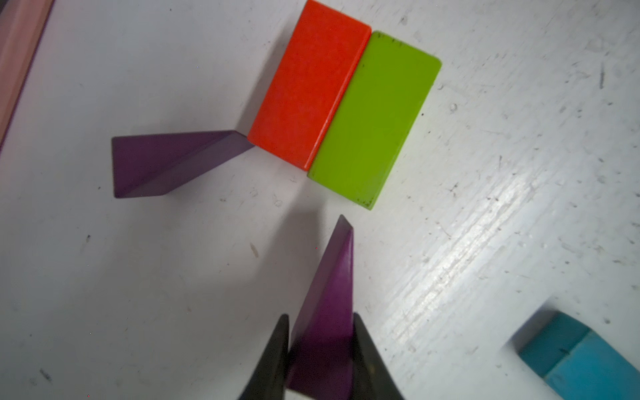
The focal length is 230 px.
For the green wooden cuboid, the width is 2.9 cm.
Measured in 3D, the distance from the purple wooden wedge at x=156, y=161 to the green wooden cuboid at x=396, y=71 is 10.7 cm.
